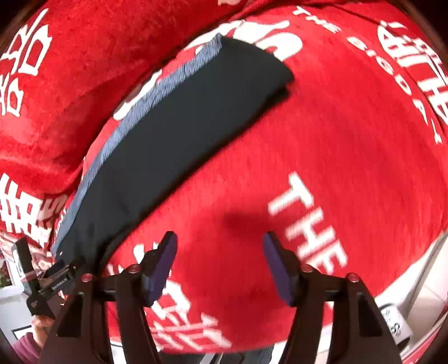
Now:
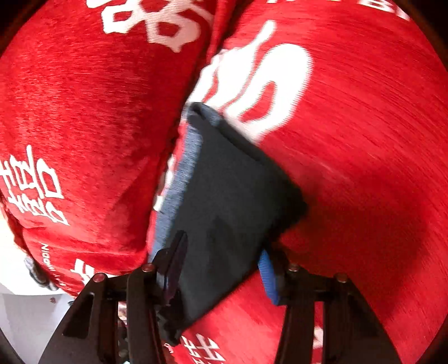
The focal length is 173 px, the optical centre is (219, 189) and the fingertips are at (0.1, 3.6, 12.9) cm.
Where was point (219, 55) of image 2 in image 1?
[241, 21]
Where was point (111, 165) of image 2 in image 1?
[112, 52]
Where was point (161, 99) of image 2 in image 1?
[185, 24]
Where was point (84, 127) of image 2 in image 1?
[118, 10]
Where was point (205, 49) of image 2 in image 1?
[233, 13]
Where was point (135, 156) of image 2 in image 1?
[136, 54]
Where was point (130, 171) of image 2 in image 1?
[121, 65]
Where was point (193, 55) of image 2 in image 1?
[224, 12]
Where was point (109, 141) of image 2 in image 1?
[128, 31]
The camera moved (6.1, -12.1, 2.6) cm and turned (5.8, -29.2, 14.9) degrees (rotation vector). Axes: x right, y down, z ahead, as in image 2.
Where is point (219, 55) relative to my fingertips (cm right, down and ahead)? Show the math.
Match in image 1: (241, 21)
Lens distortion: too large to triangulate
Depth by eye ≈ 17.2 cm
Right of the camera ≈ 0.0 cm
Down from the camera ≈ -17.2 cm
From the fingertips = (right, down, depth) - fingertips = (0.0, -17.2, 17.2) - (0.1, 3.6, 12.9) = (-0.1, -20.8, 4.3) cm
Between the fingers? no
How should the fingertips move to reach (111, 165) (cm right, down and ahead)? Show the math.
Match in image 1: (112, 52)
Lens distortion: too large to triangulate
Depth by eye ≈ 23.2 cm
Right of the camera ≈ -17.0 cm
Down from the camera ≈ -3.8 cm
From the fingertips = (right, down, depth) - fingertips = (-17.0, -3.8, 23.2) - (0.1, 3.6, 12.9) = (-17.1, -7.4, 10.3) cm
Between the fingers? no
